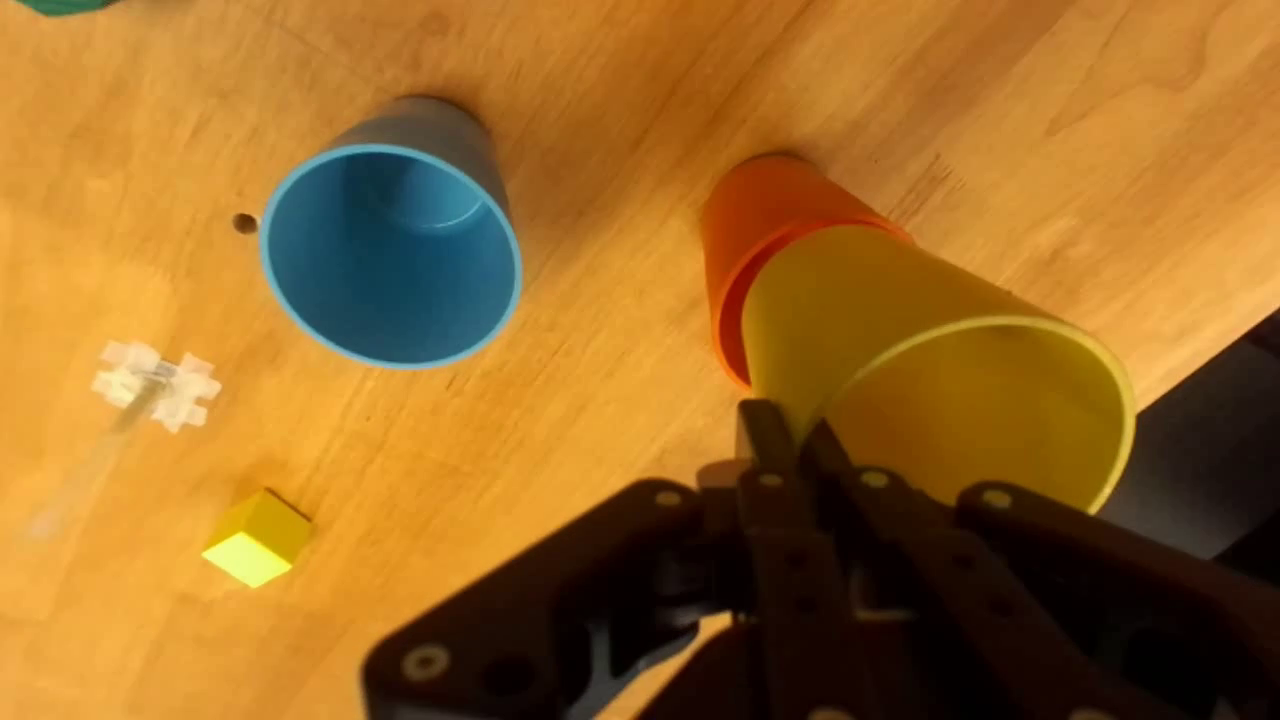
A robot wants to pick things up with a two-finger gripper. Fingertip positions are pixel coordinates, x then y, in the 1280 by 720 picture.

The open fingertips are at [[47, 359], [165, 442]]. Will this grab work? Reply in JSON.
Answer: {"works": false, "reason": "misses"}

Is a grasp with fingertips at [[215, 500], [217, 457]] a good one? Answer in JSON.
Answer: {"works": false, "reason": "misses"}

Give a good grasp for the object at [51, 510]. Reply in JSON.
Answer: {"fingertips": [[49, 482], [125, 484]]}

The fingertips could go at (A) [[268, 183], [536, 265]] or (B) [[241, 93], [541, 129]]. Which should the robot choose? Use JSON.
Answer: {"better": "A", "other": "slips"}

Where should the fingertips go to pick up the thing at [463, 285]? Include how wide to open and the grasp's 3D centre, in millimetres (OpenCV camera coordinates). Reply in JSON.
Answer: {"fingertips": [[270, 171], [534, 272]], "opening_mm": 90, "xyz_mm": [-79, -48, 250]}

